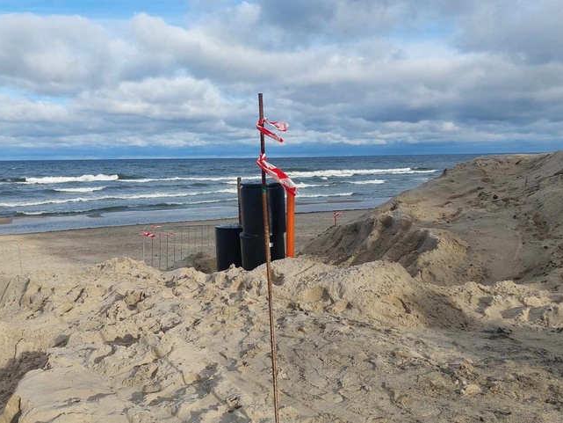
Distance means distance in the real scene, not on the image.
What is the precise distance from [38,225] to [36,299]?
15.6 meters

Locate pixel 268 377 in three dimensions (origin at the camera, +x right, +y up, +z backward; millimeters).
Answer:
(-93, -1158, -3888)

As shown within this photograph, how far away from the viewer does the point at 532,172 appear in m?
10.4

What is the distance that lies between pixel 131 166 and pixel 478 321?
7346 cm

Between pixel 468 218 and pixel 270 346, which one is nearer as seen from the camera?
pixel 270 346

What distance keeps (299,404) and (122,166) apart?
76.7 metres

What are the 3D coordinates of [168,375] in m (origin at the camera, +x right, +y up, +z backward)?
(-0.80, -1.15, -3.89)

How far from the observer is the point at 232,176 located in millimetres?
54036

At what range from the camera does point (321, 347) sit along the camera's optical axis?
4348 mm

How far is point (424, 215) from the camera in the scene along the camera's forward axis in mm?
9735

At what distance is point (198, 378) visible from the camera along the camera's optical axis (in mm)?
3891

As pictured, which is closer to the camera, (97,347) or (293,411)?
(293,411)

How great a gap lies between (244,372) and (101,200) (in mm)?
28360

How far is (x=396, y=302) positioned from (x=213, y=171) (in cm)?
5735

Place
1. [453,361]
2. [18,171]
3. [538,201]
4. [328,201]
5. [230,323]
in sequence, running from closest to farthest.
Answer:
[453,361]
[230,323]
[538,201]
[328,201]
[18,171]

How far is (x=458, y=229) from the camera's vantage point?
8.56 m

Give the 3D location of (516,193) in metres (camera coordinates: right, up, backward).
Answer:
(4.02, 0.32, -9.71)

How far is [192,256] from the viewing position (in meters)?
12.0

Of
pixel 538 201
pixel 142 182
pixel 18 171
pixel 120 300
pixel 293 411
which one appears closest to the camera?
pixel 293 411

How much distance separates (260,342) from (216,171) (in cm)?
6011

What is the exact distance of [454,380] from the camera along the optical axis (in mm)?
3791

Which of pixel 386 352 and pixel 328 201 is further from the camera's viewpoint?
pixel 328 201

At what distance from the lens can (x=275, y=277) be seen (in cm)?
642
